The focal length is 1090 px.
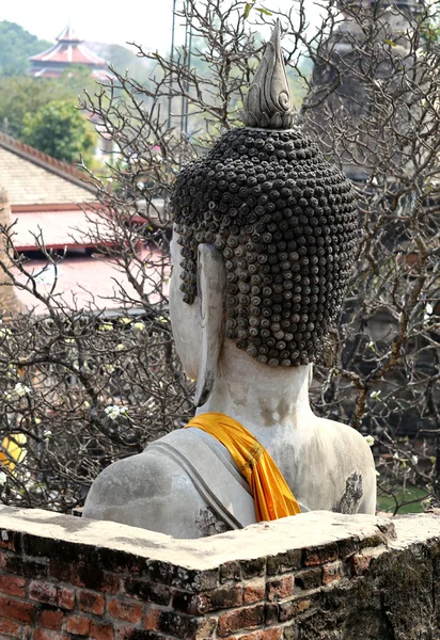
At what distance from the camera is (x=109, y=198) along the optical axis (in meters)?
8.25

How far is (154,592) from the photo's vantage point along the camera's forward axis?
2.70 metres

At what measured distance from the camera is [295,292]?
346cm

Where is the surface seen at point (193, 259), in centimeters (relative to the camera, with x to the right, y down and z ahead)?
(-9, -20, 355)

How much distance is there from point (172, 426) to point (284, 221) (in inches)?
152

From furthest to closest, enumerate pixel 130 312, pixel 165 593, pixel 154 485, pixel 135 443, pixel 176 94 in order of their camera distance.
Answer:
1. pixel 130 312
2. pixel 176 94
3. pixel 135 443
4. pixel 154 485
5. pixel 165 593

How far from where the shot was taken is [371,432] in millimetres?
8773

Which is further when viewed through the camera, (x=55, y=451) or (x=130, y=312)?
(x=130, y=312)

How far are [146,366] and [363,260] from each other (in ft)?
6.87

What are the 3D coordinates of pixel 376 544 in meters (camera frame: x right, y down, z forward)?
(0.46, 0.66, 3.18)

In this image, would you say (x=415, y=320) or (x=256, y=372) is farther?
(x=415, y=320)

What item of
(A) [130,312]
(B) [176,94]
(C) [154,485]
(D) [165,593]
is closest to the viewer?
(D) [165,593]

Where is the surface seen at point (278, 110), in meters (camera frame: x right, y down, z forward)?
(0.19, -0.70, 3.62)

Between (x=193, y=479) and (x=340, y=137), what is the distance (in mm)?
4456

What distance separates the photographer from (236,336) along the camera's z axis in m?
3.48

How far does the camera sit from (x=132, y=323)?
7.71m

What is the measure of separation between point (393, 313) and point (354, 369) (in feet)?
11.3

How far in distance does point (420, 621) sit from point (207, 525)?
2.34 feet

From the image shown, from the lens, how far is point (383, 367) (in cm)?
673

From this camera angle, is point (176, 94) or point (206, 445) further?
point (176, 94)

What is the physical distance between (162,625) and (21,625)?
19.1 inches

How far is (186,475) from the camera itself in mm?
3281

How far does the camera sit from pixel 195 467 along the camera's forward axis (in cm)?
329
